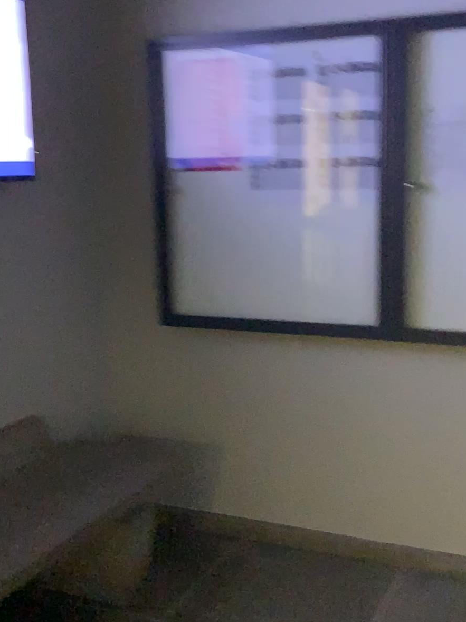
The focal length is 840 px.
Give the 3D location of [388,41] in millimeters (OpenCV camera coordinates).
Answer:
(538, -932, 2874)

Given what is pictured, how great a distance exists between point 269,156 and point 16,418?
134cm

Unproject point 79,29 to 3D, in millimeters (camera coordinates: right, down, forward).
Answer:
(-600, -1098, 3298)

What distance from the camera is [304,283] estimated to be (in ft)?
10.5

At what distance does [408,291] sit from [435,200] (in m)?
0.34

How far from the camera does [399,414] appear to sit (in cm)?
313

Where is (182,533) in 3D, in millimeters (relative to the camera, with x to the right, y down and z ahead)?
(-206, 909, 3483)

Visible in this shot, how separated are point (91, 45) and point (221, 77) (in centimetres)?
56

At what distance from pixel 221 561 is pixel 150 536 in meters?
0.30

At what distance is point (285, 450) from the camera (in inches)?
133

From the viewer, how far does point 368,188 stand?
3027mm

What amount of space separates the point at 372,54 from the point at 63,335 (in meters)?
1.57

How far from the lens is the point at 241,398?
3417 mm

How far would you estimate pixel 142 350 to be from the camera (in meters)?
3.59

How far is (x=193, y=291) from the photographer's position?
3.44 m

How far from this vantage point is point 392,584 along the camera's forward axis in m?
3.04

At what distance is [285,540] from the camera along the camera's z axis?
11.1ft
